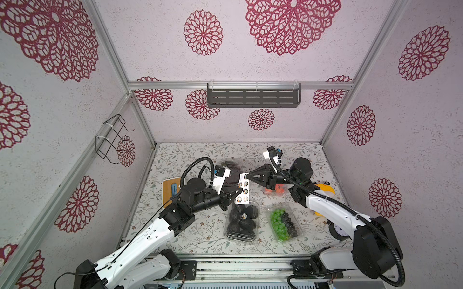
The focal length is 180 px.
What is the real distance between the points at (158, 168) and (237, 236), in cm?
64.6
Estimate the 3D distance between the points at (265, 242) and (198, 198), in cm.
47.6
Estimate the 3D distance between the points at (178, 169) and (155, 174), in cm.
13.4
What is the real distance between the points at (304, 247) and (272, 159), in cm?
52.9
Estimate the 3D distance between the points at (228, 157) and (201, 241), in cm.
52.4
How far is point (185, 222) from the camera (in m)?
0.52
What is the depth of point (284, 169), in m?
0.67
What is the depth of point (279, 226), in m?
0.82
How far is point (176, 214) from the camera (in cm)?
52.9
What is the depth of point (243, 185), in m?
0.67
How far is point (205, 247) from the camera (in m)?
0.82
